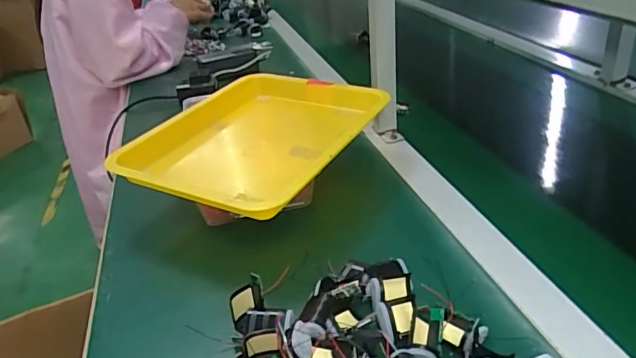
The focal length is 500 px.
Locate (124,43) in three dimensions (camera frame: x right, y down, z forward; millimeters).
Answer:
(-405, -284, 1050)

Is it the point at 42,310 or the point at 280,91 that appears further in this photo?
the point at 42,310

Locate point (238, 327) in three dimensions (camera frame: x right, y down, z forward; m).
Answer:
(-0.074, 0.138, 0.466)

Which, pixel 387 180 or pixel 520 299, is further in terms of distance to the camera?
pixel 387 180

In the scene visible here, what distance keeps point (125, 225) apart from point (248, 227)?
5.94 inches

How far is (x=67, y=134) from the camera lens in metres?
1.235

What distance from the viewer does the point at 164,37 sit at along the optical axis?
3.752 ft

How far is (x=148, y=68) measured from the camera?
110.3cm

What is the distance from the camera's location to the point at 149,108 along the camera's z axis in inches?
38.49

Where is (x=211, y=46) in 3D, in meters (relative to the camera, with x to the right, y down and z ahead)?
(-0.271, -0.337, 1.279)

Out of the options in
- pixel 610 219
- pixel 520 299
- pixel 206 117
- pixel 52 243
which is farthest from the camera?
pixel 52 243

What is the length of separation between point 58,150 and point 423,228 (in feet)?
7.663

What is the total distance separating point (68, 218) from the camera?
1.948m

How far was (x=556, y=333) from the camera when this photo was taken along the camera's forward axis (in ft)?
1.461

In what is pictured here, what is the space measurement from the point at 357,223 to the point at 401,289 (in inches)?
5.68

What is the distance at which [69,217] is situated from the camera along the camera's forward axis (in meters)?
1.957

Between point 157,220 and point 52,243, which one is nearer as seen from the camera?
point 157,220

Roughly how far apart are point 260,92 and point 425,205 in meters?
0.335

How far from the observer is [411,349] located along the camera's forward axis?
401 mm

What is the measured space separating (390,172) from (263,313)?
0.984ft

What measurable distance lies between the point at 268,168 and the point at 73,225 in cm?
158.2

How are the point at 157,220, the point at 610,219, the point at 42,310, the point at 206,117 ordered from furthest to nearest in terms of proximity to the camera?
the point at 42,310 → the point at 610,219 → the point at 206,117 → the point at 157,220

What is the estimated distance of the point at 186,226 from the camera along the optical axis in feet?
2.036
